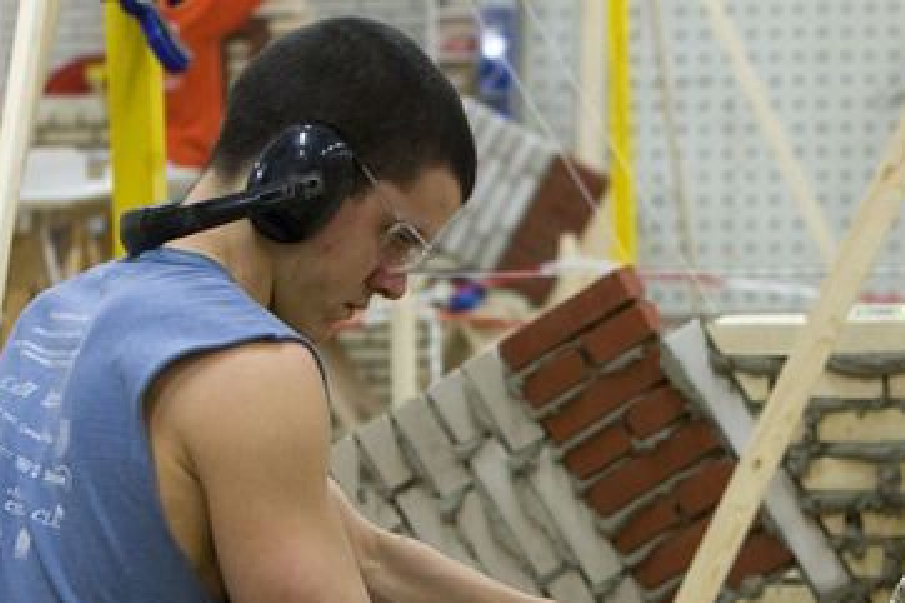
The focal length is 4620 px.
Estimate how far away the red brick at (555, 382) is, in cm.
977.5
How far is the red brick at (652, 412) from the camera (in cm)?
978.7
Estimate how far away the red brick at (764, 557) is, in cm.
982.5
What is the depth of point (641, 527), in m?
9.797
